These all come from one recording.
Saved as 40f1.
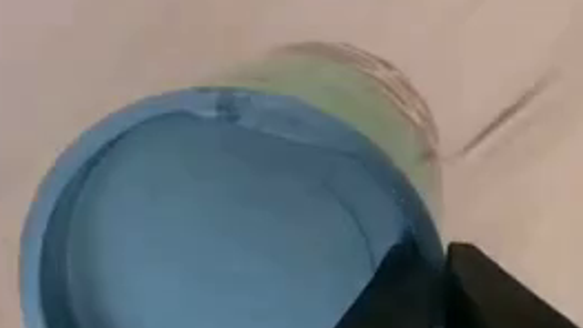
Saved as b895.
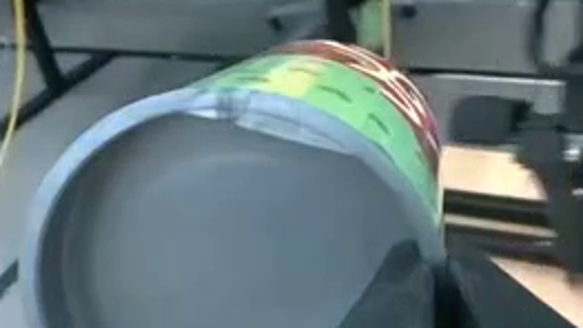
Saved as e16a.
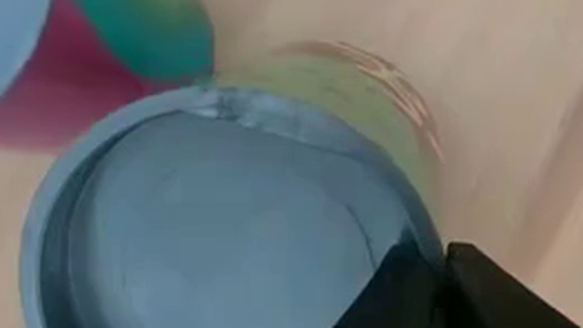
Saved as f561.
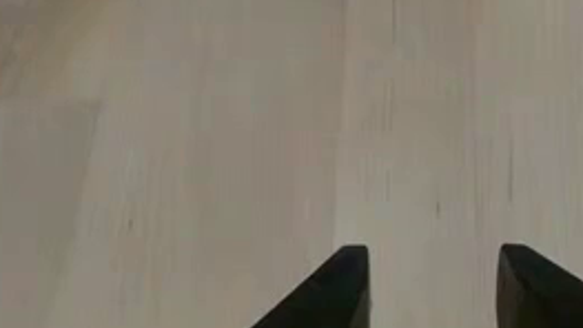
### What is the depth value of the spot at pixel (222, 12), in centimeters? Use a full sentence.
The distance from the camera to the spot at pixel (222, 12) is 29.0 centimetres.

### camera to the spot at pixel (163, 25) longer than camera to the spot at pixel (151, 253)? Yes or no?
Yes.

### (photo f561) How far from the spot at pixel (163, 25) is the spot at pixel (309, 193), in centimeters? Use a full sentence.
The segment joining the spot at pixel (309, 193) and the spot at pixel (163, 25) has a length of 10.1 centimetres.

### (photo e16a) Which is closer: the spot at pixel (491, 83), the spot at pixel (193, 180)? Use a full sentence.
Checking the spot at pixel (491, 83) against the spot at pixel (193, 180), the one with less depth is the spot at pixel (193, 180).

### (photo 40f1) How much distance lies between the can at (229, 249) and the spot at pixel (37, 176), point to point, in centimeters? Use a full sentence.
The distance of the can at (229, 249) from the spot at pixel (37, 176) is about 11.5 centimetres.

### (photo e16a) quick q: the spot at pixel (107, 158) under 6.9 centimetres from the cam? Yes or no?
No.

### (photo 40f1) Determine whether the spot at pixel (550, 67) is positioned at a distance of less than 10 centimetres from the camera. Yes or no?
No.

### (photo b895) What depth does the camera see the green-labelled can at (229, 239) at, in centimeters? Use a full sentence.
The green-labelled can at (229, 239) appears at a camera distance of 12.6 centimetres.

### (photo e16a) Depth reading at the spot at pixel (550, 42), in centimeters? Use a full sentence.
From the lens, the spot at pixel (550, 42) is about 19.4 centimetres away.

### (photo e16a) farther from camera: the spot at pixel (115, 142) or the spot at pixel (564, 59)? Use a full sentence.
Of the pair the spot at pixel (115, 142) and the spot at pixel (564, 59), the one farther out is the spot at pixel (564, 59).

